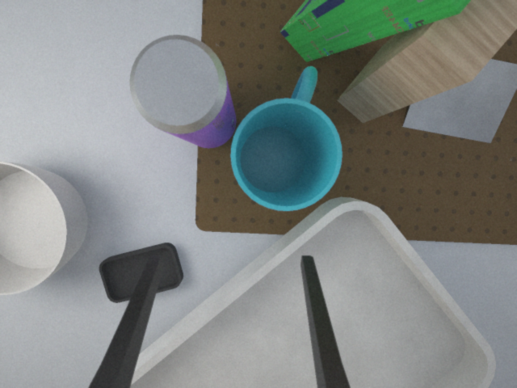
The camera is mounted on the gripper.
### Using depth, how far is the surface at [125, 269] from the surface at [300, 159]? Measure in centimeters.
20.8 centimetres

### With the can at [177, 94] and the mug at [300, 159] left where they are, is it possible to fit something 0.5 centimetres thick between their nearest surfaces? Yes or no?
Yes

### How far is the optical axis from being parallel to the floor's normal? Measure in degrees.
5°

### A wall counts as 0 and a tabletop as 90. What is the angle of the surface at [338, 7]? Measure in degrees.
0°

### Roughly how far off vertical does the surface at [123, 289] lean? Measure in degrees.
90°

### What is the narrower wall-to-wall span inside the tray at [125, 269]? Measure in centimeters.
4.1 centimetres

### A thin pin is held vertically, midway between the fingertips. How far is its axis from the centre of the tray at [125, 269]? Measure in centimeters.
11.9 centimetres

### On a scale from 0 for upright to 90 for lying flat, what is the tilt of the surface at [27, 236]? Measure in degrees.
90°

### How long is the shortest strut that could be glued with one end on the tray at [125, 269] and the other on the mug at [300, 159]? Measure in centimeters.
9.8 centimetres

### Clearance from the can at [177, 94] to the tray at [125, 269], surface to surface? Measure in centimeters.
10.2 centimetres

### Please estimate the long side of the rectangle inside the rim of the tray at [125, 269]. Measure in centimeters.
7.1 centimetres

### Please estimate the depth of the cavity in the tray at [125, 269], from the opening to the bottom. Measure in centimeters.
0.8 centimetres

